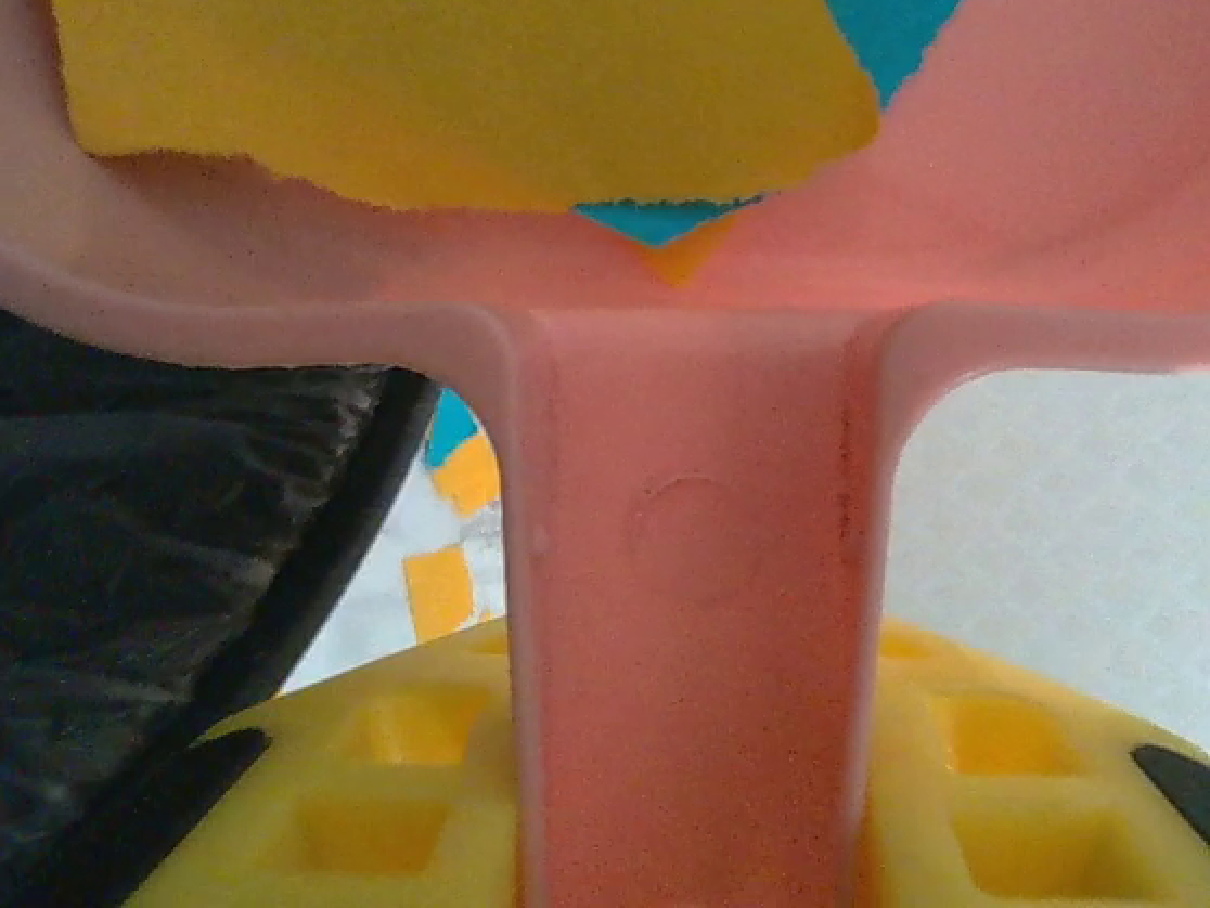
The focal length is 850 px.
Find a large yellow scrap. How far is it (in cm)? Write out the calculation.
Location: (436, 44)
Edge pixels: (59, 39), (842, 39)
Size in pixels = 842 - 59 = 783 px
Actual size ~ 7.3 cm
Distance from the camera = focal length * actual size / size in pixels = 850 * 7.3 / 783 = 7.9 cm
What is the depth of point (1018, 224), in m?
0.085
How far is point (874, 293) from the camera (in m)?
0.081
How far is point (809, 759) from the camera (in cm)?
6.0
